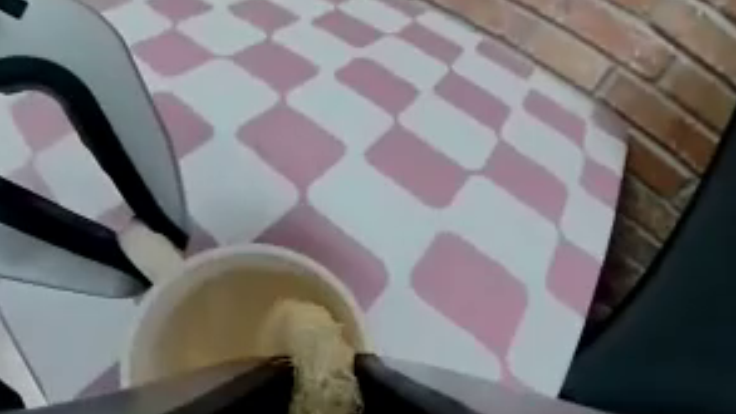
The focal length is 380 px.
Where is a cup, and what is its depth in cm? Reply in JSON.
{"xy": [224, 307], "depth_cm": 13.3}
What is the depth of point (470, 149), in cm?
35.1
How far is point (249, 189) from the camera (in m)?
0.285
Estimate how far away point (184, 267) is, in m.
0.121
